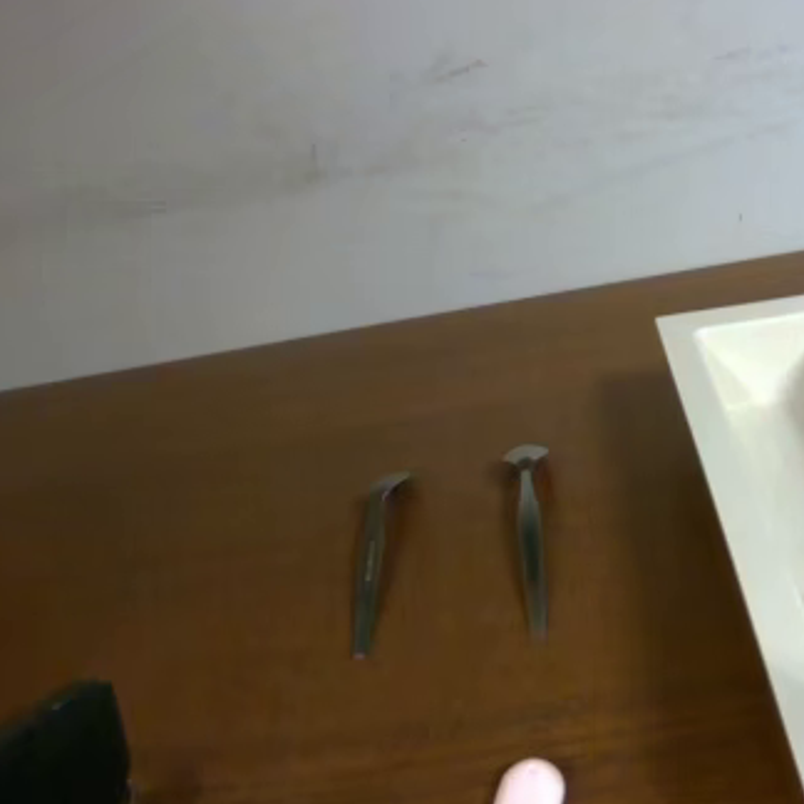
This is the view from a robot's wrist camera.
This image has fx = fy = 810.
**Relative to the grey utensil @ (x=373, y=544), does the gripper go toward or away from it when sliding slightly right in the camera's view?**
away from

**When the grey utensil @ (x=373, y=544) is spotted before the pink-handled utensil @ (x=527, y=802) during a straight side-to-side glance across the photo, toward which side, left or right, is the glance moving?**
right

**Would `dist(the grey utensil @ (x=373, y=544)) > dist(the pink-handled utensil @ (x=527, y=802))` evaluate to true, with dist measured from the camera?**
yes

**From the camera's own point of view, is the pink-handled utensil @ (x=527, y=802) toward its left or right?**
right

